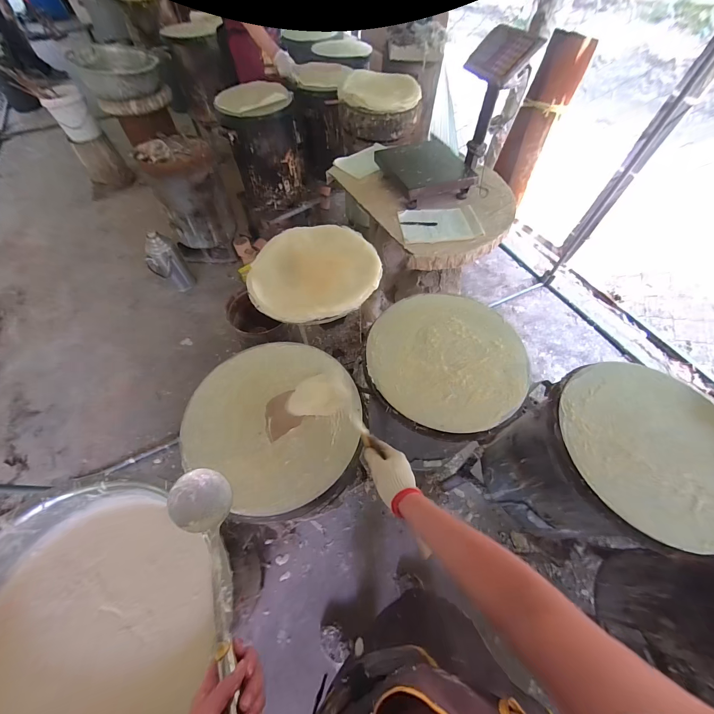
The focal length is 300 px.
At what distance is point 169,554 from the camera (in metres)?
0.692

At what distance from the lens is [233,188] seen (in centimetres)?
207.7

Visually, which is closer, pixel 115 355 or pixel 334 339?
pixel 334 339

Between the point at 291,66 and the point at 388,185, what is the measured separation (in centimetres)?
117.9

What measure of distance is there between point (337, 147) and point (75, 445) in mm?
2256

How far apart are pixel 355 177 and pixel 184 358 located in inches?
51.42

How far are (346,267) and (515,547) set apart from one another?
1.353 meters

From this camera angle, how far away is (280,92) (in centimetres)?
160.6

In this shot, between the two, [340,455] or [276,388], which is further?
[276,388]

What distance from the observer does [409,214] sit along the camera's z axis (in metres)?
1.206

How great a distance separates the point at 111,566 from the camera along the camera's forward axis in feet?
2.214

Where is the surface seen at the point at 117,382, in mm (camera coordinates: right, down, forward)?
(-1223, 131, 1545)

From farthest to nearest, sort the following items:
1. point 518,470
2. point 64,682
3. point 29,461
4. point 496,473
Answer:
1. point 29,461
2. point 496,473
3. point 518,470
4. point 64,682

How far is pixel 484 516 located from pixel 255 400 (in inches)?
47.92

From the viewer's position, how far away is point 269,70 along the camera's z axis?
2.021 m

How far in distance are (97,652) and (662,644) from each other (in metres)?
1.282

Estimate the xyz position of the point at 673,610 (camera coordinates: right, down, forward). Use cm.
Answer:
(71.4, 57.2, 68.4)

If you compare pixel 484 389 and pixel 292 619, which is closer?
pixel 484 389

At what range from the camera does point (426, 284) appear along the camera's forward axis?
1.430 m

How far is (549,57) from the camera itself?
1.785 metres

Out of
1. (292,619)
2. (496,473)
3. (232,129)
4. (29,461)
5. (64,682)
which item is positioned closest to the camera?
(64,682)

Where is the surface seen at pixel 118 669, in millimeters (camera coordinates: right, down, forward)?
(-468, 612, 594)

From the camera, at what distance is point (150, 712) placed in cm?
59.9
